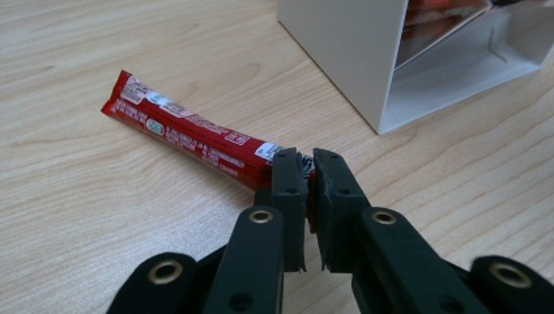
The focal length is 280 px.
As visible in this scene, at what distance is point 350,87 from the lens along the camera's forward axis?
161mm

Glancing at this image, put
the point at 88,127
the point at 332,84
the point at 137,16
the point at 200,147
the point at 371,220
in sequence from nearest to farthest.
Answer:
the point at 371,220 < the point at 200,147 < the point at 88,127 < the point at 332,84 < the point at 137,16

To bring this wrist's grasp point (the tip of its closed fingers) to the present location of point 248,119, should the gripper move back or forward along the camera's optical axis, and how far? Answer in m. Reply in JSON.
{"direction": "forward", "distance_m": 0.045}

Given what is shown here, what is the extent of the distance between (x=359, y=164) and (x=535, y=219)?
0.082 meters

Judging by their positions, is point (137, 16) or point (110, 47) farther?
point (137, 16)

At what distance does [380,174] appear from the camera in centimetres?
14.1

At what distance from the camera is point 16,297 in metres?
0.105

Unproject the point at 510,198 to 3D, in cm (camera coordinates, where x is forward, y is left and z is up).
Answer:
(13.5, -11.2, -2.0)

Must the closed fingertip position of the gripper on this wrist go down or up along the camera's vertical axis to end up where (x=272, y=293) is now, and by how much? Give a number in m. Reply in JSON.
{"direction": "down", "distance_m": 0.016}

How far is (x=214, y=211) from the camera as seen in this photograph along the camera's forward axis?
0.127 meters

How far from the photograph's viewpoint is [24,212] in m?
0.124

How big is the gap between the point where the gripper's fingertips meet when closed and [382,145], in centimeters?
6.1

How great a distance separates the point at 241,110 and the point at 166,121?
0.167 feet

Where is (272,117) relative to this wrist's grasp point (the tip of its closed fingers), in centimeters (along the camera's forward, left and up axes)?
(4.7, 1.2, 3.0)

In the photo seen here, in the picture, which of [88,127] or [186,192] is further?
[88,127]

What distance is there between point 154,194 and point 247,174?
5.7cm

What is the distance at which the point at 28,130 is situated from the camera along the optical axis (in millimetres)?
150

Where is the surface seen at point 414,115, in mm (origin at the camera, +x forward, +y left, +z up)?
(162, -79, 24)

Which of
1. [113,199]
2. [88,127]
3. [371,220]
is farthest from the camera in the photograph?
[88,127]

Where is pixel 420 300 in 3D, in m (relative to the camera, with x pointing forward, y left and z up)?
(0.046, -0.024, -0.024)

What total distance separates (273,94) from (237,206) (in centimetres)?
7.4

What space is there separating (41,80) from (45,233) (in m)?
0.105

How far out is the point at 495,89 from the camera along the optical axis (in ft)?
0.587

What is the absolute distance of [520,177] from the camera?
142 mm

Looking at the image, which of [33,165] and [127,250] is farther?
[33,165]

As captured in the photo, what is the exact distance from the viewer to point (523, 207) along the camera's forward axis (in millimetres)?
133

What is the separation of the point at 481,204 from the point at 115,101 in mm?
191
